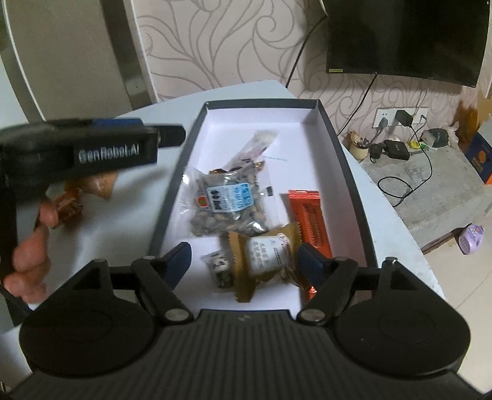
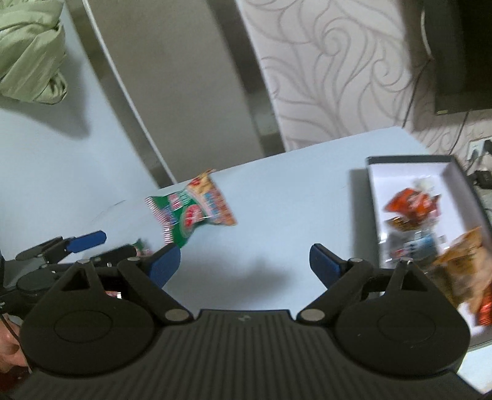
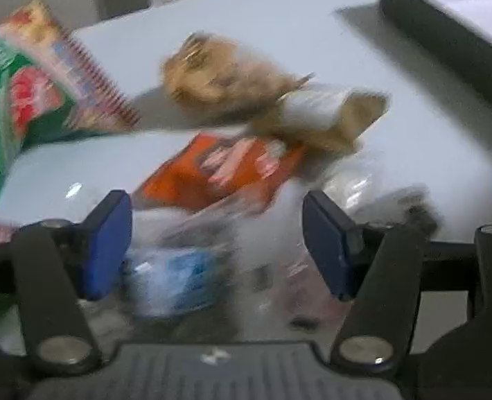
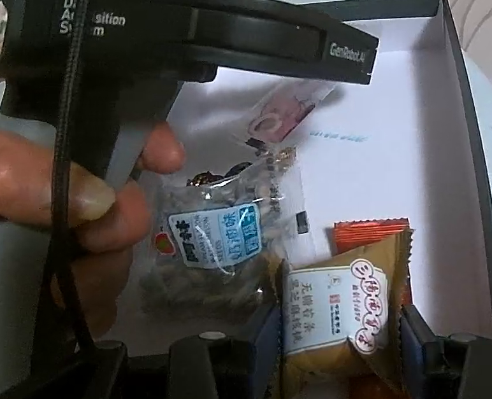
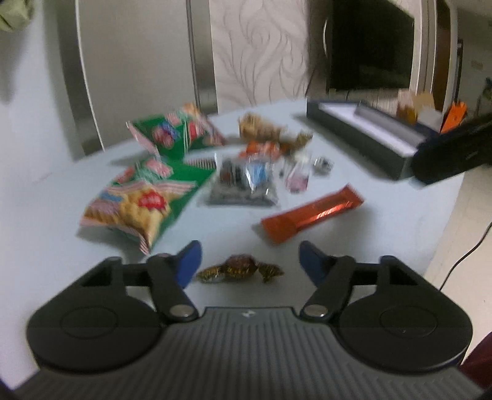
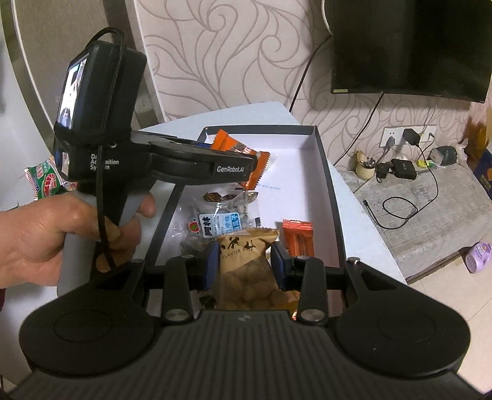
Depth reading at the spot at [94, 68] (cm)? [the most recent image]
The camera sees the spot at [94, 68] at a depth of 9.7 cm.

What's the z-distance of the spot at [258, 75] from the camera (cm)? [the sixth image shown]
Along the camera's viewing axis, the spot at [258, 75] is 55.6 cm out.

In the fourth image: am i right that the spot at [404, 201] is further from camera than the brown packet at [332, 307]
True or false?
true

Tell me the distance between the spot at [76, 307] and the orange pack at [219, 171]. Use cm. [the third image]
The orange pack at [219, 171] lies at a distance from the spot at [76, 307] of about 16.7 cm.

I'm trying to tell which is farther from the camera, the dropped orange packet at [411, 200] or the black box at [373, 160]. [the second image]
Between the dropped orange packet at [411, 200] and the black box at [373, 160], the greater distance from the camera belongs to the black box.

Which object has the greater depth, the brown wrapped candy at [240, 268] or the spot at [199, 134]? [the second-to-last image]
As for the brown wrapped candy at [240, 268] and the spot at [199, 134], the farther away is the spot at [199, 134].

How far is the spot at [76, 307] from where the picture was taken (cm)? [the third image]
The spot at [76, 307] appears at a camera distance of 7.5 cm.

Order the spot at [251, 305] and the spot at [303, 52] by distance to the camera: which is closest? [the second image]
Of the spot at [251, 305] and the spot at [303, 52], the lower depth value goes to the spot at [251, 305].

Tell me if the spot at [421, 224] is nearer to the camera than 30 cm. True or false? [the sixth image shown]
false

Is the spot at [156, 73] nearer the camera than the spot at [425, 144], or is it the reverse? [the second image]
When the spot at [156, 73] and the spot at [425, 144] are compared by distance to the camera, the closer is the spot at [156, 73].

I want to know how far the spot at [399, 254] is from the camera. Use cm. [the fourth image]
Looking through the camera, the spot at [399, 254] is about 14.1 cm away.

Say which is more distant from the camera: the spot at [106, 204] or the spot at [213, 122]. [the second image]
Of the spot at [106, 204] and the spot at [213, 122], the one farther from the camera is the spot at [106, 204].

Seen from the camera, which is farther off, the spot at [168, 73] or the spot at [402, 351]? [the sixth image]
Between the spot at [402, 351] and the spot at [168, 73], the one that lies farther from the camera is the spot at [168, 73].

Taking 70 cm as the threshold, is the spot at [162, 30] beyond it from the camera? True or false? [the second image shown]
false

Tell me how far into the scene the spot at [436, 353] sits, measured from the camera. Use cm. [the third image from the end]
The spot at [436, 353] sits 9.4 cm from the camera.

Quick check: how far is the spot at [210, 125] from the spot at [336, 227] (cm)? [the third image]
The vector from the spot at [210, 125] to the spot at [336, 227] has a length of 20.0 cm.

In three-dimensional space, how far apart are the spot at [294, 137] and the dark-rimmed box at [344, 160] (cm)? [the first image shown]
The direct distance between the spot at [294, 137] and the dark-rimmed box at [344, 160] works out to 10.9 cm.

